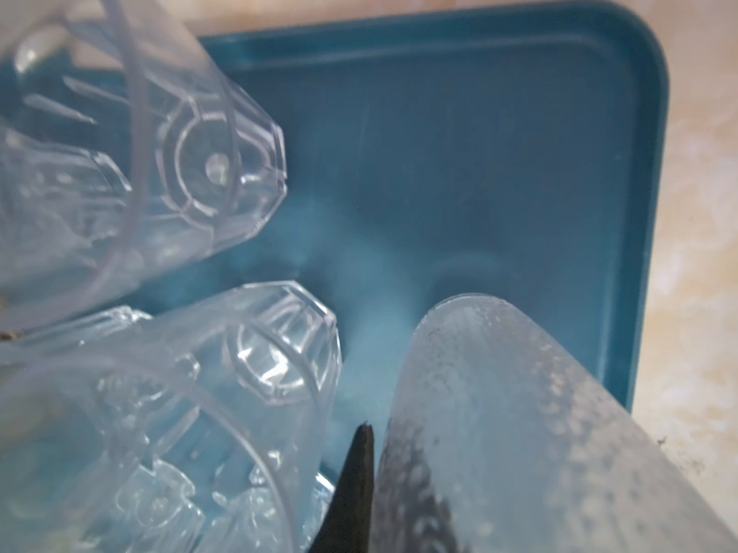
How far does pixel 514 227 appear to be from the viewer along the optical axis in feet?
0.46

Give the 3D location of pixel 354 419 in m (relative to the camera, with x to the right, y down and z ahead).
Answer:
(-0.008, 0.073, 0.174)

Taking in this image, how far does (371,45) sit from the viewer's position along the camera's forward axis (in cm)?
13.1

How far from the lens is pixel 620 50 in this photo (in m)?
0.12

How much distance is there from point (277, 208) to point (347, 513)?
121mm

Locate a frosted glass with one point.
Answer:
[528, 421]

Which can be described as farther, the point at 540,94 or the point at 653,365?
the point at 653,365

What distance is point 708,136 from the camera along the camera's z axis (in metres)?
0.12

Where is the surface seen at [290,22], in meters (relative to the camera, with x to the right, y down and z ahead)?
(-0.034, -0.103, 0.134)

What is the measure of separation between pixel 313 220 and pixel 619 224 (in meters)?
0.14

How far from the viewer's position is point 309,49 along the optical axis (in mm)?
134

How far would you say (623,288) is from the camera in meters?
0.14

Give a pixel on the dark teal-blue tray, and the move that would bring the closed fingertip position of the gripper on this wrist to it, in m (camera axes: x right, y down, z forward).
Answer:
(480, 143), offset (0.044, -0.103, 0.037)

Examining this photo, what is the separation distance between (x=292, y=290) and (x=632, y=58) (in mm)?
173

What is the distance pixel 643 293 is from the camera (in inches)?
5.34

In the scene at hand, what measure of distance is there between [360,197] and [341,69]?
2.03 inches

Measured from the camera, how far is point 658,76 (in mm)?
117
